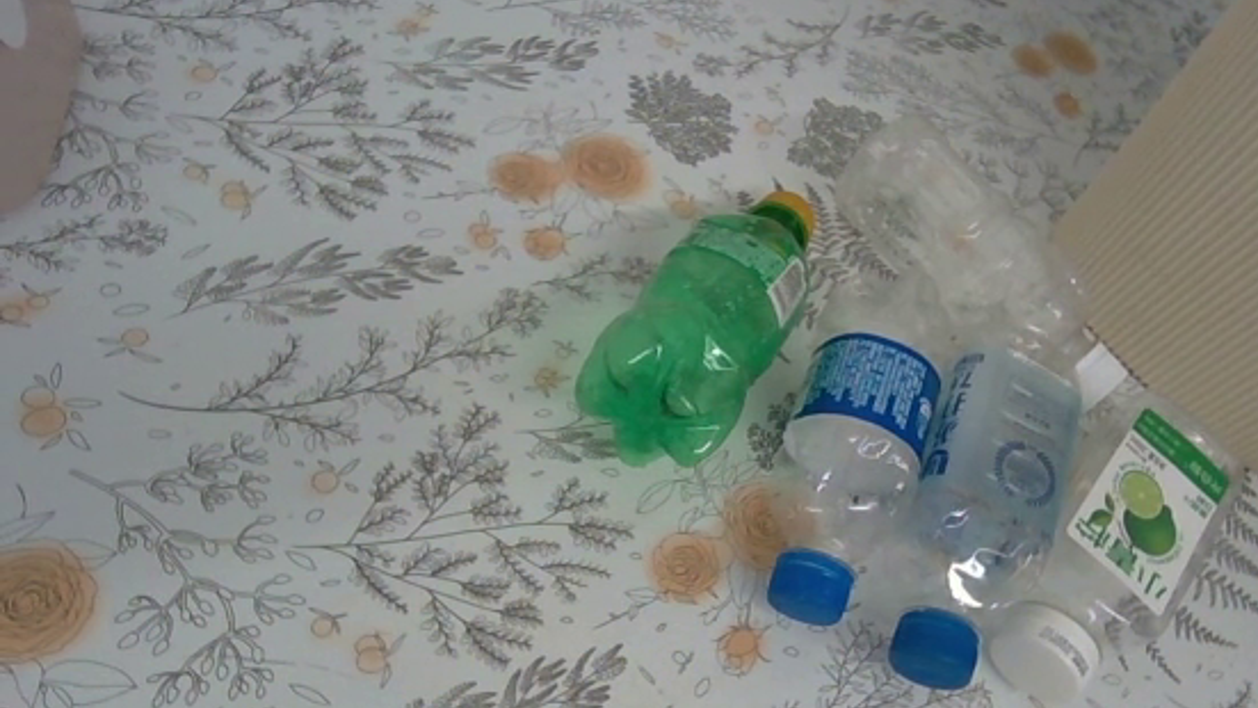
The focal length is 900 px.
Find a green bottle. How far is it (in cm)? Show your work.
Location: (697, 339)
Opposite edges: (651, 281), (768, 369)
Size in the image = √((768 − 651)² + (369 − 281)²) = 146 px
Actual size ≈ 5.7 cm
Depth = focal length × actual size / size in the image = 900 × 5.7 / 146 = 35.1 cm
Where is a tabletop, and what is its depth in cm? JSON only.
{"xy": [345, 492], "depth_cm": 33.2}
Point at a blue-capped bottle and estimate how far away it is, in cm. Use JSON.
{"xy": [857, 432], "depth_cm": 34.9}
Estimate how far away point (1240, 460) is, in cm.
46.7
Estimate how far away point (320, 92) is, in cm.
40.5
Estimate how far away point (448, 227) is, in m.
0.394
